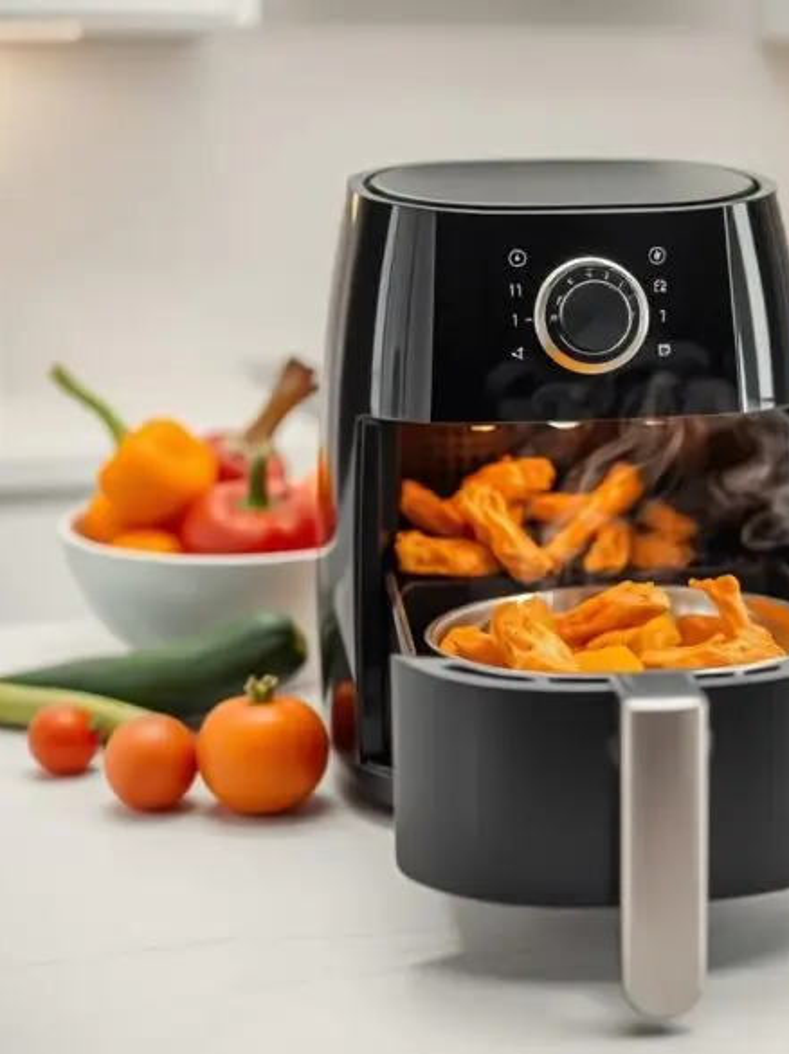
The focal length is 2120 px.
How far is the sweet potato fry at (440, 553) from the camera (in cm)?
116.3
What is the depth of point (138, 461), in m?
1.41
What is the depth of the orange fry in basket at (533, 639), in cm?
101.7
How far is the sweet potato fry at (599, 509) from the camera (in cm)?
120.0
